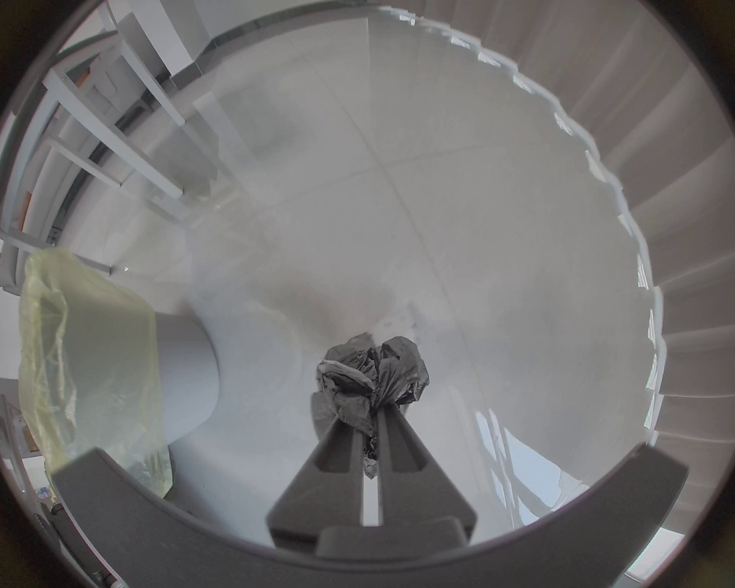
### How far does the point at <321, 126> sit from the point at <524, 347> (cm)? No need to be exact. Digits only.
52

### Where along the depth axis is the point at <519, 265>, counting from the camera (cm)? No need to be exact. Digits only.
26

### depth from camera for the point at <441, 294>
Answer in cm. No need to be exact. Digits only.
26

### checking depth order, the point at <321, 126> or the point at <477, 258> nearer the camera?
point at <477, 258>

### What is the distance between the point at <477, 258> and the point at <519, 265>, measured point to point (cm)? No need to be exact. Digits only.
8

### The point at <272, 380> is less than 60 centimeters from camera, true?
yes

